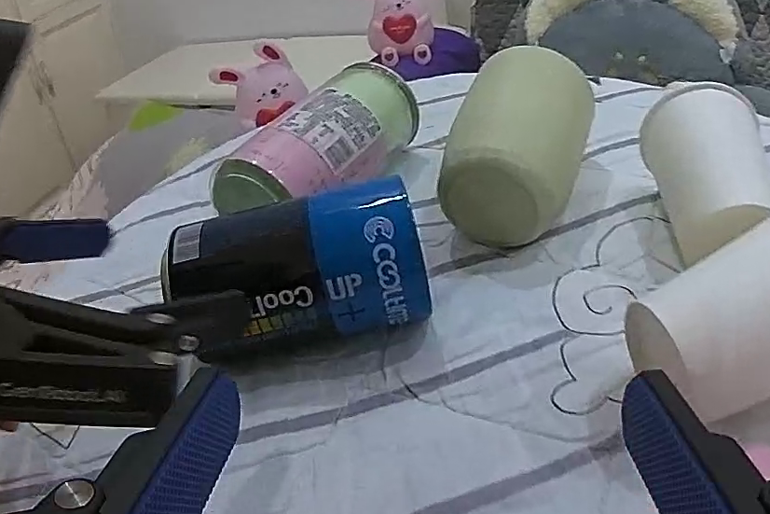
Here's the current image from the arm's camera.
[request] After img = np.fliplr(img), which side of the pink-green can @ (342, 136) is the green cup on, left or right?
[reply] left
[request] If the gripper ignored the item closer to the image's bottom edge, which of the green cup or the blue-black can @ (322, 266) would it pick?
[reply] the green cup
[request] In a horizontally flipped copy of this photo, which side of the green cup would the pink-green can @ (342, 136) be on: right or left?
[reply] right
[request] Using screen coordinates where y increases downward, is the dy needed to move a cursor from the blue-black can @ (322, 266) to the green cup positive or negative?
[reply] negative
